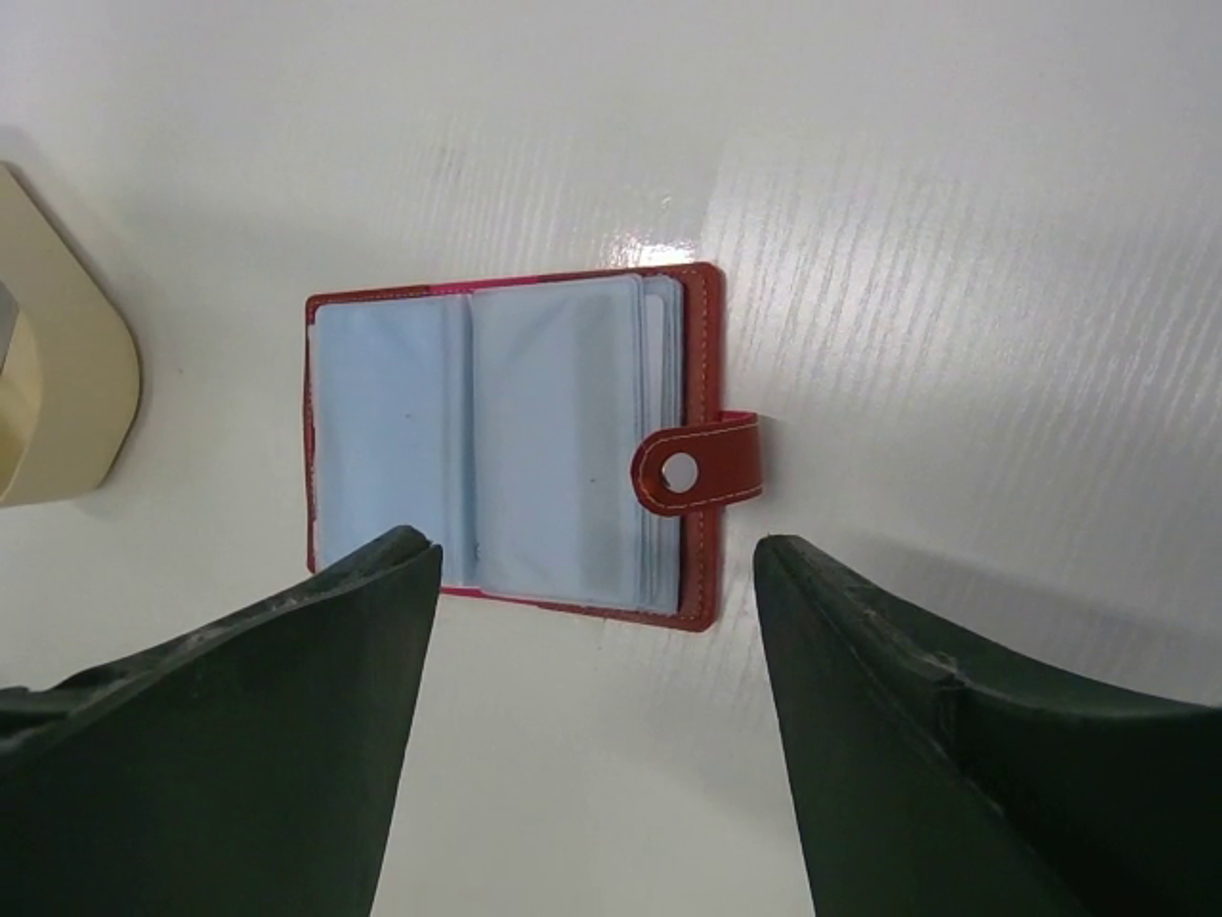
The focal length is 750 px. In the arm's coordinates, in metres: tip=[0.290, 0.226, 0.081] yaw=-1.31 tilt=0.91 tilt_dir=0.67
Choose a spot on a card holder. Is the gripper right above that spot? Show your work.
Card holder: at (493, 415)
Where the gripper would land: (664, 522)
Error right in the picture ≈ -0.070 m
Error up in the picture ≈ 0.025 m
Picture right, in the arm's axes = (cos(yaw), sin(yaw)) = (cos(-1.31), sin(-1.31)) = (0.258, -0.966)
Picture up, in the arm's axes = (-sin(yaw), cos(yaw)) = (0.966, 0.258)
Move = error right × picture right + error up × picture up = -0.070 × (0.258, -0.966) + 0.025 × (0.966, 0.258) = (0.006, 0.074) m
New position = tip + move = (0.290, 0.226) + (0.006, 0.074) = (0.296, 0.300) m
Distance to move = √(0.006² + 0.074²) = 0.074 m
Lined up (within 0.02 m)? 0.074 ≥ 0.02, so no
